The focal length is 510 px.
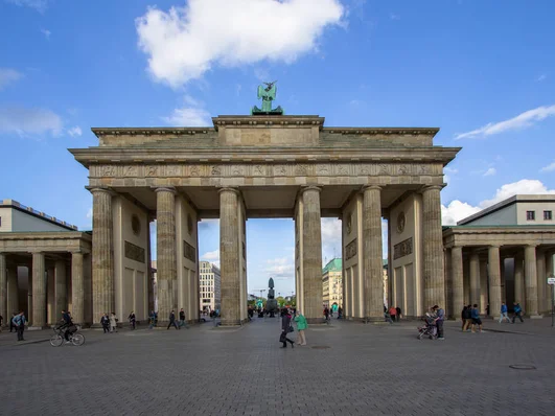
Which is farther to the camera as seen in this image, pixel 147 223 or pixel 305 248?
pixel 147 223

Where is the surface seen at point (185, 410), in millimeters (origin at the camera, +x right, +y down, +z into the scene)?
(-1734, 3810, 9666)

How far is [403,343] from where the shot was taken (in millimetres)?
22827

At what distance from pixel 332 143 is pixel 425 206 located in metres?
9.07

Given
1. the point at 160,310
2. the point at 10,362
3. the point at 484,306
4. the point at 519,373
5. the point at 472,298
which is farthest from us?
the point at 484,306

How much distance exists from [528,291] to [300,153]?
2416cm

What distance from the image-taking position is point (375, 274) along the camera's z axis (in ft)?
134

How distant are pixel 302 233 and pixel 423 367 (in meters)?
27.1

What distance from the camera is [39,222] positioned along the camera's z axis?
6153 cm

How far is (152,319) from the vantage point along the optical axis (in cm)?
4240

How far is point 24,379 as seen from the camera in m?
13.7

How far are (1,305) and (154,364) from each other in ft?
115

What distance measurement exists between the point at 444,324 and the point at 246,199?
2092 centimetres

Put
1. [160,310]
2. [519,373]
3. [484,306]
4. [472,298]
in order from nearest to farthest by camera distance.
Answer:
[519,373], [160,310], [472,298], [484,306]

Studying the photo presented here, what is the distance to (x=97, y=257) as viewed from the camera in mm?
39755

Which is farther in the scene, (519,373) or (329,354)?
(329,354)

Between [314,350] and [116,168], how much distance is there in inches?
1028

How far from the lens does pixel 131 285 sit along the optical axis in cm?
4483

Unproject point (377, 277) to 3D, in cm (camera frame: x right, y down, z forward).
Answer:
(793, 550, 4080)

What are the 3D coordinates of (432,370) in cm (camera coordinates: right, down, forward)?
(421, 442, 1406)

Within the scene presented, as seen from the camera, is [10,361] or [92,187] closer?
[10,361]

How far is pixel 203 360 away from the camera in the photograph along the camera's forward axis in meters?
17.6

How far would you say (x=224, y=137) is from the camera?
42.0 metres
